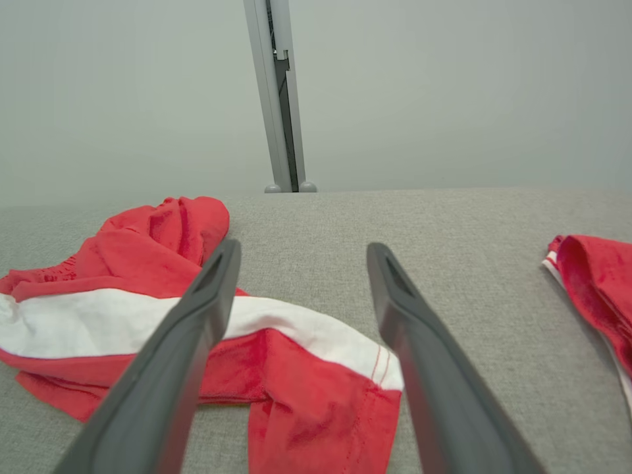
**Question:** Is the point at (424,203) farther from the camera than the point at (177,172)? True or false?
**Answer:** false

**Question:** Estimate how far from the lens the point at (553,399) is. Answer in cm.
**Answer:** That's 16.3 cm.

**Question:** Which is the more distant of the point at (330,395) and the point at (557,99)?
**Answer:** The point at (557,99), it's more distant.

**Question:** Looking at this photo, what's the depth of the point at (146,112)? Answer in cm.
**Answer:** Looks like 63.6 cm.

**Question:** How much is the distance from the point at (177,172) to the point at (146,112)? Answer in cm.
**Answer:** The distance is about 13.1 cm.

